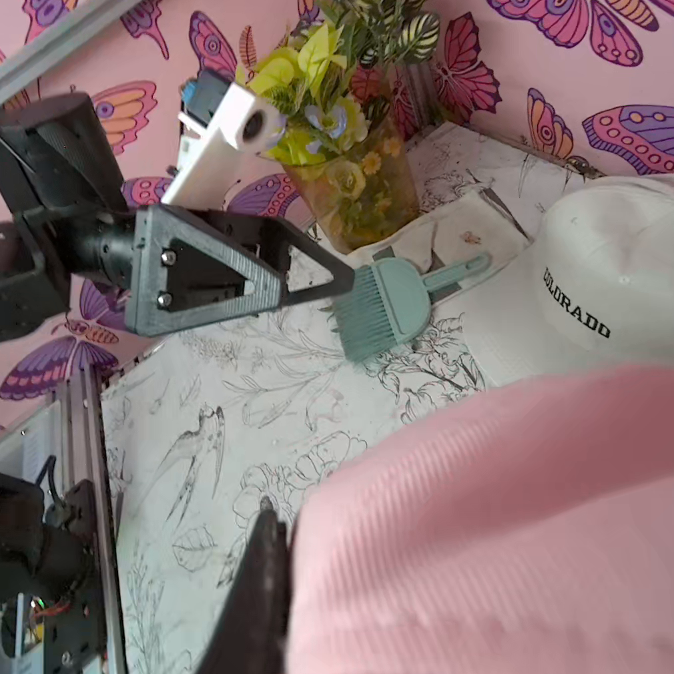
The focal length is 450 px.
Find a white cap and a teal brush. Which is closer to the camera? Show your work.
White cap: at (631, 283), depth ~ 33.4 cm
Teal brush: at (382, 311), depth ~ 54.6 cm
Compare the depths: 33.4 < 54.6
Closer to the camera: white cap
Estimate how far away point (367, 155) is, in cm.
55.0
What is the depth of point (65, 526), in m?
0.57
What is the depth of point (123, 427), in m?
0.66
